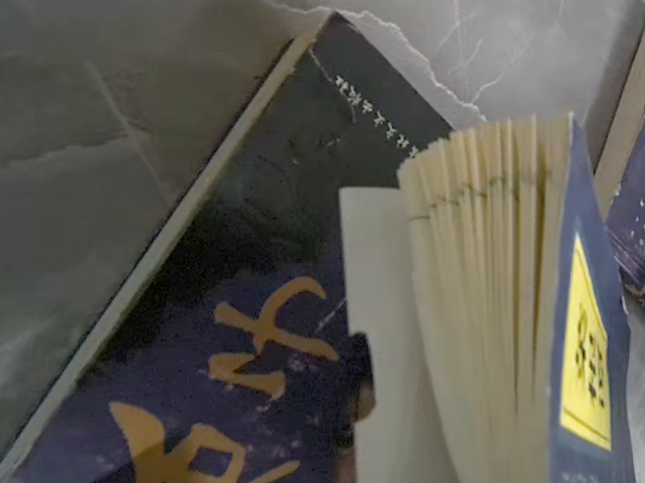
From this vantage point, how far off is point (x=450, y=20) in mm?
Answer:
Roughly 259 mm.
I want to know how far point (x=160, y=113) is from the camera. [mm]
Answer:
Roughly 211 mm.
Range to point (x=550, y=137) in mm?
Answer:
Roughly 99 mm.
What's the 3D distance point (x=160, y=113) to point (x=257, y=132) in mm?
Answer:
Roughly 31 mm.
